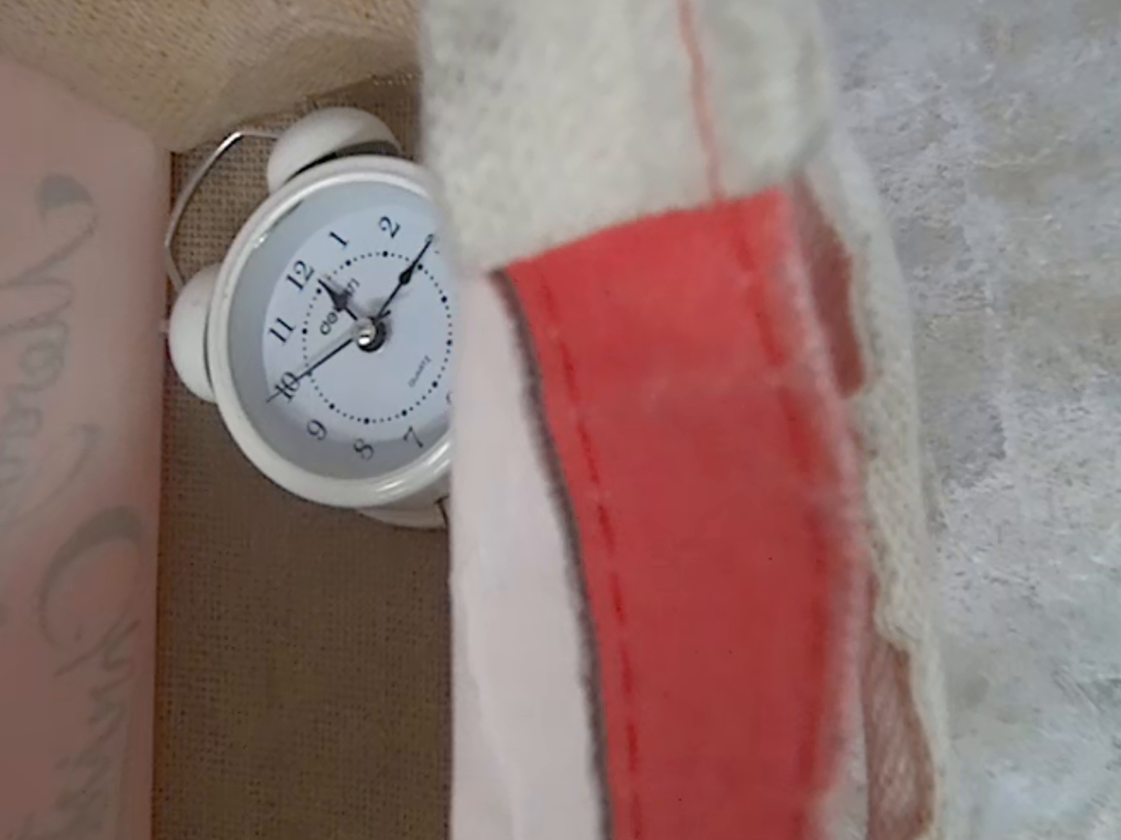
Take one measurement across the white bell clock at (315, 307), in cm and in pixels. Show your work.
True size: about 8.9 cm
Edges: (301, 497), (330, 110)
Apparent size = sqrt((330 - 301)^2 + (497 - 110)^2) = 388 px
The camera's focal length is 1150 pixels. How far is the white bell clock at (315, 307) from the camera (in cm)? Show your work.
Depth = focal length * true size / apparent size = 1150 * 8.9 / 388 = 26.4 cm
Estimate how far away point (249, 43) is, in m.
0.257
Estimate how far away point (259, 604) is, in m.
0.312
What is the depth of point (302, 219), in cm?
27.7
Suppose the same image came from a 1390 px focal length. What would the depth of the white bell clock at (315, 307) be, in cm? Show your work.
Depth = focal length * true size / apparent size = 1390 * 8.9 / 388 = 31.9 cm
